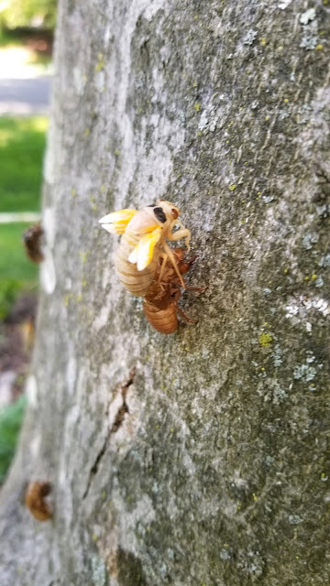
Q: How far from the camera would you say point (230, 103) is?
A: About 173 mm
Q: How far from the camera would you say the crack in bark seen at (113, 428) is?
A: About 218 mm
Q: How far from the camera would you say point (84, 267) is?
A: About 234 mm
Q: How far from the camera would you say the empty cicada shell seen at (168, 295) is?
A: About 187 mm
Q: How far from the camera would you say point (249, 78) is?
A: About 169 mm
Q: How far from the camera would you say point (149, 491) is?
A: About 203 mm
